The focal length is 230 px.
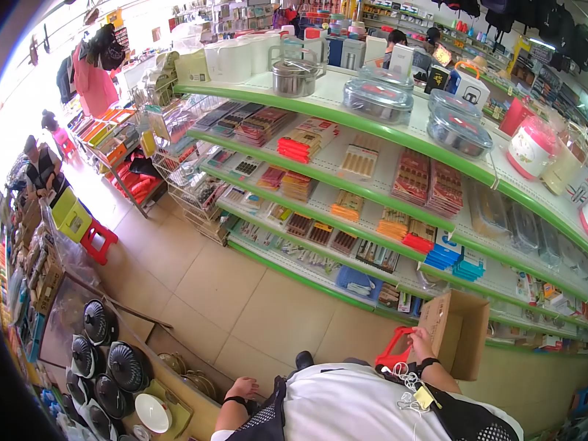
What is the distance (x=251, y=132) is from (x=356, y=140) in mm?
409

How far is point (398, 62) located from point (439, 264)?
2.794 feet

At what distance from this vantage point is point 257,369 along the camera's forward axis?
52.28 inches

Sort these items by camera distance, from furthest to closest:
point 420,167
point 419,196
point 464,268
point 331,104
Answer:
point 464,268 > point 420,167 > point 419,196 > point 331,104

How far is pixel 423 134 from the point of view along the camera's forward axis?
0.48 meters

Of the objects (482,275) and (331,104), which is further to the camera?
(482,275)

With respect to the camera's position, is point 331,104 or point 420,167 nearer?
point 331,104

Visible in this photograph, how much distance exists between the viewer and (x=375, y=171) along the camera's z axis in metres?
0.74

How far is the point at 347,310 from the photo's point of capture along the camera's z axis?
1455mm

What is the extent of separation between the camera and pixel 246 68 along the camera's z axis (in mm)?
663

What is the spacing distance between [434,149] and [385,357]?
1.36 metres

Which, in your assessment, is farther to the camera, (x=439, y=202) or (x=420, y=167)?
(x=420, y=167)

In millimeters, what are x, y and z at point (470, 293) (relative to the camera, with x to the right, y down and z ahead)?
(1033, 459, 990)

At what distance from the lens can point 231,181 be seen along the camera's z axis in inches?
43.58

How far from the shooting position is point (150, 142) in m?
0.97

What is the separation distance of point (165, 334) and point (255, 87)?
158.7 centimetres

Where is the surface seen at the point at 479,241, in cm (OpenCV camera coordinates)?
(66.9, 8.5, 61.2)

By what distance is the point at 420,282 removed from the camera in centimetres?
106.7

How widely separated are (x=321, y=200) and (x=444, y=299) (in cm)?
76.4

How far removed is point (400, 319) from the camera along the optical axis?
136.5 cm

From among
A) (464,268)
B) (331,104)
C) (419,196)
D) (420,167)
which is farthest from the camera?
(464,268)

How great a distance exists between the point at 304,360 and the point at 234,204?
1153 millimetres

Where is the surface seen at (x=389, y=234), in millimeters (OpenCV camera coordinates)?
(384, 57, 854)
